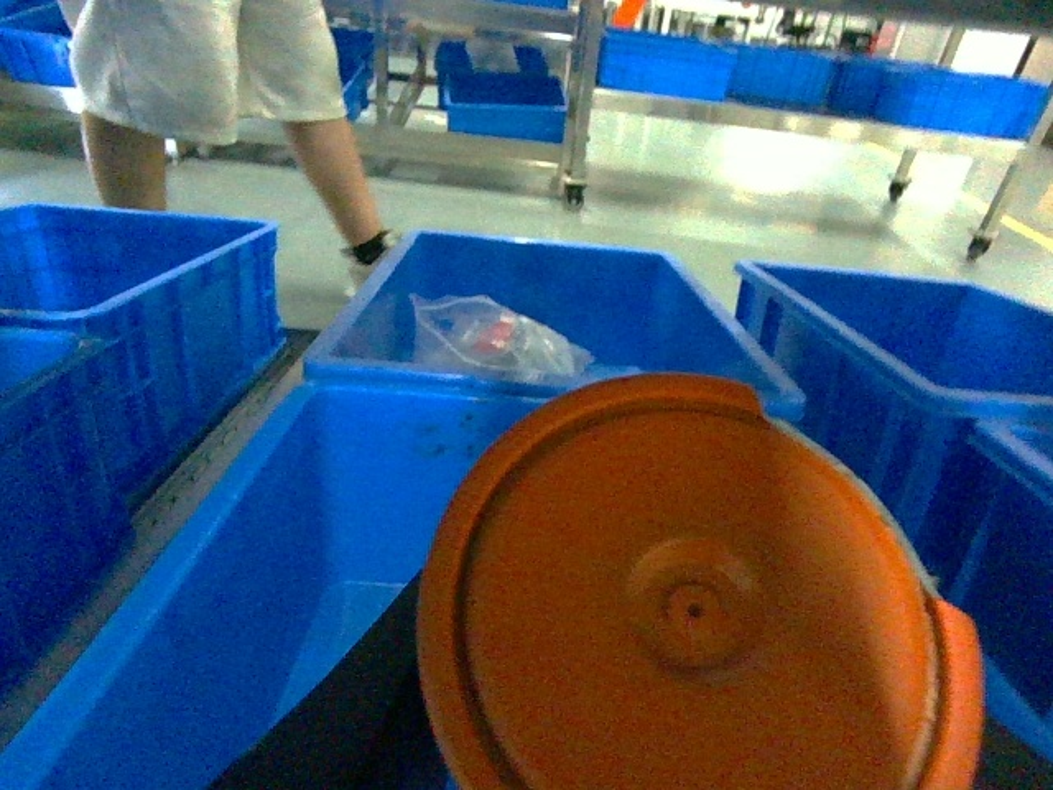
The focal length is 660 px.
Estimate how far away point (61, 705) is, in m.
0.197
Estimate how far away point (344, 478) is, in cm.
42.9
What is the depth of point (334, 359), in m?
0.434
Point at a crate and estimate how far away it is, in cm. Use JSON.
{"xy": [173, 287], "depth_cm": 58.7}
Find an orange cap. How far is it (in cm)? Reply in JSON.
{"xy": [670, 599], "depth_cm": 6.4}
